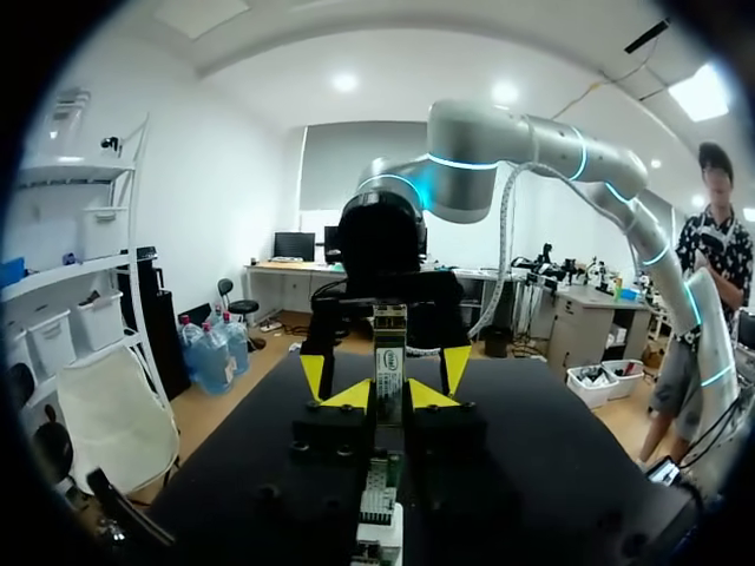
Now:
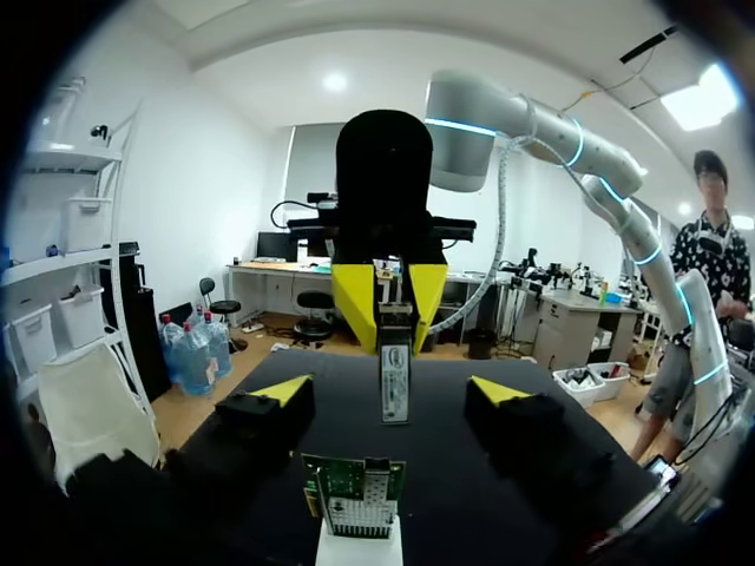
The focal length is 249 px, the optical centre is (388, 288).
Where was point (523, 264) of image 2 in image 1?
[538, 260]
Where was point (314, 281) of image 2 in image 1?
[331, 279]
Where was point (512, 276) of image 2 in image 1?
[528, 272]
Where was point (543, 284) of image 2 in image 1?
[558, 280]
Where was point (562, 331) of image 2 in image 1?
[576, 328]
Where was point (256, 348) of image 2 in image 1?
[274, 347]
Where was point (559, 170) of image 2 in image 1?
hidden
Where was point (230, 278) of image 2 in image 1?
[248, 279]
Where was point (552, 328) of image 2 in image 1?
[567, 324]
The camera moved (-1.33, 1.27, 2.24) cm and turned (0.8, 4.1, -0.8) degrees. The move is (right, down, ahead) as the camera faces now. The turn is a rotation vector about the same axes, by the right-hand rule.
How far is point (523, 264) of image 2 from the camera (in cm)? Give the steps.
Same point in image 1: (538, 260)
Lens distortion: too large to triangulate
Depth: about 213.9 cm
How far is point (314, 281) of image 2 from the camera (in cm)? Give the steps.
Same point in image 1: (331, 279)
Lens distortion: small
Corrected for the turn = (331, 279) rotated by (-0.8, -4.1, 0.8) degrees = (312, 281)
Shift in x = 312 - 314 = -2 px, too small to triangulate
Depth: about 300.6 cm
